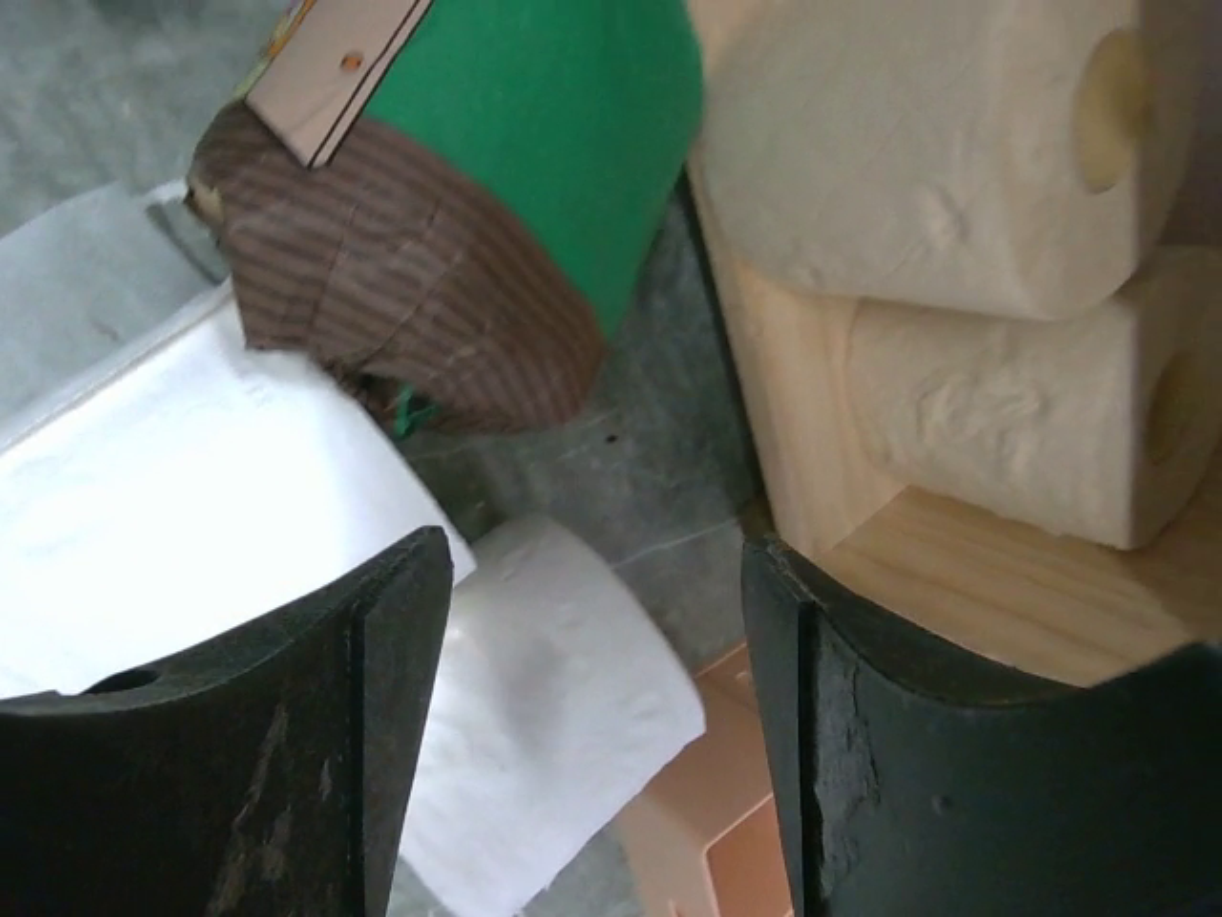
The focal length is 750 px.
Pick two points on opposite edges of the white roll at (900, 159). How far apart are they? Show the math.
True span ≈ 14.8 cm
Opposite edges: (705, 159), (1184, 159)
Span in the image = 1184 - 705 = 479 px
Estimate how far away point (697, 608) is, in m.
0.404
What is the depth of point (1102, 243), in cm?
21.4
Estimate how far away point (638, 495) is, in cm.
36.3
